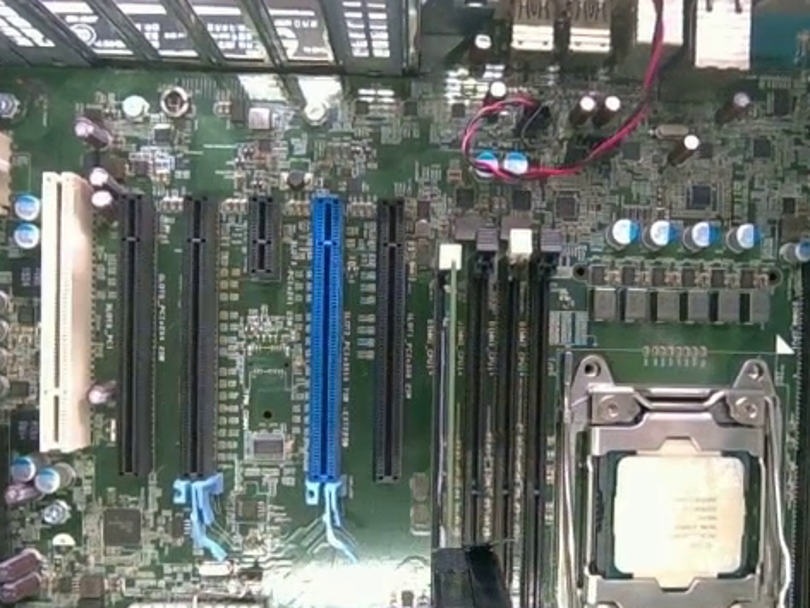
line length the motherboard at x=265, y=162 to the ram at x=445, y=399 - 10 centimeters
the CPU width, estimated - 4 centimeters
